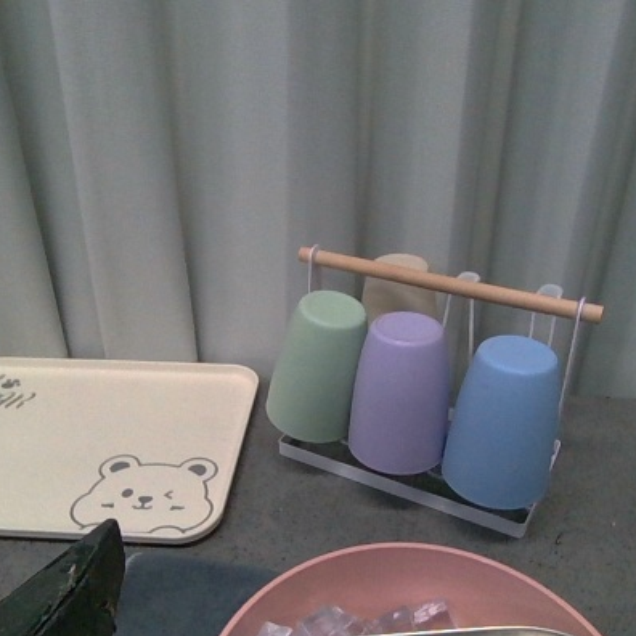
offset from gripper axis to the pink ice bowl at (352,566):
0.9 cm to the right, then 19.1 cm down
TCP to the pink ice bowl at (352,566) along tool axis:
18.3 cm
